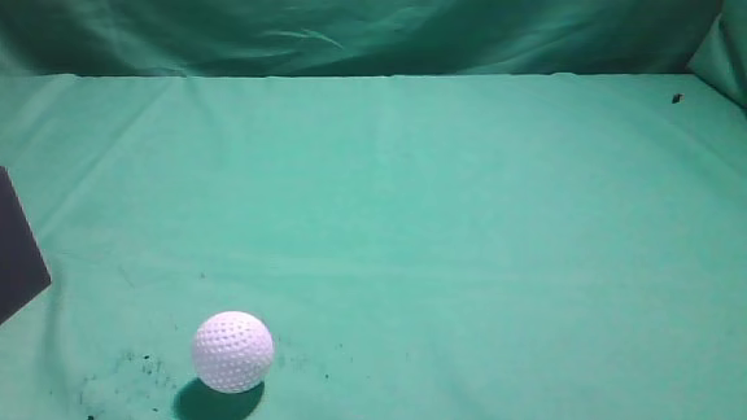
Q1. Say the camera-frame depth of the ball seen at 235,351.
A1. about 11.4 in

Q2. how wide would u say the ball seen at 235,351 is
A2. about 1.5 in

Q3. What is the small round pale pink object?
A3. A golf ball

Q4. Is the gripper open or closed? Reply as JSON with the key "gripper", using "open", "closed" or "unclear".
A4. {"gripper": "unclear"}

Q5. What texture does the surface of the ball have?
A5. Dimpled

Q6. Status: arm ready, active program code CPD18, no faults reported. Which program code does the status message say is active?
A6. CPD18

